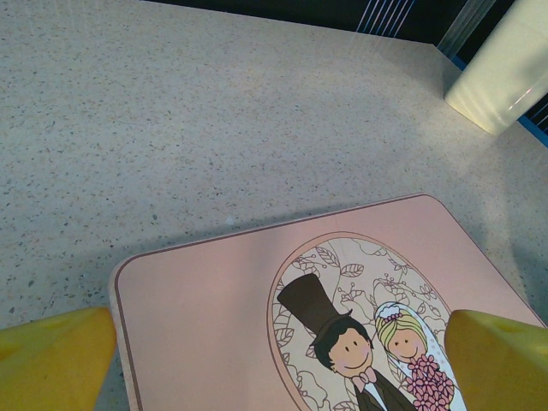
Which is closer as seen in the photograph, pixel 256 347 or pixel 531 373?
pixel 531 373

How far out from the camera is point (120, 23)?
0.45 metres

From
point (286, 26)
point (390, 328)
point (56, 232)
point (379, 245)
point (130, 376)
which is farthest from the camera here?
point (286, 26)

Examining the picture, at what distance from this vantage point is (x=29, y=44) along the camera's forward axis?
36.5cm

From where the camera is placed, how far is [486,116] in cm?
56.6

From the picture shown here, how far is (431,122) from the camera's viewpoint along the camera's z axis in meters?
0.54

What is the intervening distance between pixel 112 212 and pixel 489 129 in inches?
23.85

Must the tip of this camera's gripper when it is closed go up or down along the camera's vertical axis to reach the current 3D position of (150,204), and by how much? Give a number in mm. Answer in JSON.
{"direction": "up", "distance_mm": 35}

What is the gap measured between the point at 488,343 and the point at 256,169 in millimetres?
290

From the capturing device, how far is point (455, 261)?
0.744ft

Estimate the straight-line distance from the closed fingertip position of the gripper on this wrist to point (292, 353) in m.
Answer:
0.07

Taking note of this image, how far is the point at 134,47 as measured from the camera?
1.380ft

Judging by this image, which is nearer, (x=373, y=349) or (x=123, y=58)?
(x=373, y=349)

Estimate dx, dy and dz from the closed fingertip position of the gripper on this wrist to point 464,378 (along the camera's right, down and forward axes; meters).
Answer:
(0.047, 0.010, -0.009)

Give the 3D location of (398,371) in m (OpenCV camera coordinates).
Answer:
(0.062, 0.083, 0.166)

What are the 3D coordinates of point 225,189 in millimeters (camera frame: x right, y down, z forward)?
(-46, -15, 320)

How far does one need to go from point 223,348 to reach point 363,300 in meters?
0.08

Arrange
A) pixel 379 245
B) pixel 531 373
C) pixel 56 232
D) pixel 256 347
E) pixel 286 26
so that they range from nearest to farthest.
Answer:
pixel 531 373, pixel 256 347, pixel 379 245, pixel 56 232, pixel 286 26

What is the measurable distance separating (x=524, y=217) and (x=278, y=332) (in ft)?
1.45

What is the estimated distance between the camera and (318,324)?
168mm

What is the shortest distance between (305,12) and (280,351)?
65.9 cm

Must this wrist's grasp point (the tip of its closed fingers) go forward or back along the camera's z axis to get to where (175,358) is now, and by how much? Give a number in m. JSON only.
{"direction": "forward", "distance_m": 0.047}

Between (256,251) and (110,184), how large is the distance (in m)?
0.17

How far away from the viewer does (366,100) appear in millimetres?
515

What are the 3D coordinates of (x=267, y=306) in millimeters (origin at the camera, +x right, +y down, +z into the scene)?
(-3, 50, 166)

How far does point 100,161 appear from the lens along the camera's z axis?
297 millimetres

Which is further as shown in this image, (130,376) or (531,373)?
(130,376)
